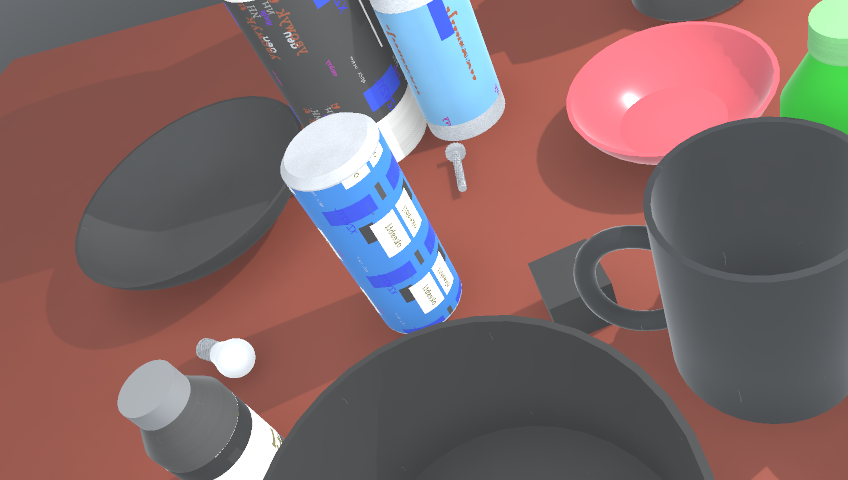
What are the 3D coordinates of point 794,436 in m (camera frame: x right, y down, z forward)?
(0.162, 0.086, 0.312)

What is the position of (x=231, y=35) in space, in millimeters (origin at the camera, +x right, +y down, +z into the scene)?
(-211, -224, 779)

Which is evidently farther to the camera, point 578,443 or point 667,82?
point 667,82

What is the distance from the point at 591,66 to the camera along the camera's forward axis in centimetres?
47.2

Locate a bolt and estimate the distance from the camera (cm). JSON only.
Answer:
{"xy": [456, 157], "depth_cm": 49.7}

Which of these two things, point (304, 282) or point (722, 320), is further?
point (304, 282)

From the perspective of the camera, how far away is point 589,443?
0.338 m

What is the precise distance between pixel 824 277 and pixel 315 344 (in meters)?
0.294

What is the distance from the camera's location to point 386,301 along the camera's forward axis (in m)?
0.396

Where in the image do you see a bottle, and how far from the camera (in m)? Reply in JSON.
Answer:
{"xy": [197, 425], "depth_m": 0.333}

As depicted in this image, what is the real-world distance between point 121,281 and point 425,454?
11.09 inches

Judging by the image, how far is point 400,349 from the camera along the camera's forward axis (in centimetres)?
30.3

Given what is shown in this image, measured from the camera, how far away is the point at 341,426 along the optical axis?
30.9cm

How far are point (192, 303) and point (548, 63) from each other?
0.320 metres

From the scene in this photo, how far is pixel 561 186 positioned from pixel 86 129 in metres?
0.547

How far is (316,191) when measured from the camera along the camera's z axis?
0.332 m

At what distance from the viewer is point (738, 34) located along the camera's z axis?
0.440 metres

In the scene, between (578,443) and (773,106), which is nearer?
(578,443)

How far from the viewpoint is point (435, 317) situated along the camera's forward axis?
0.410m
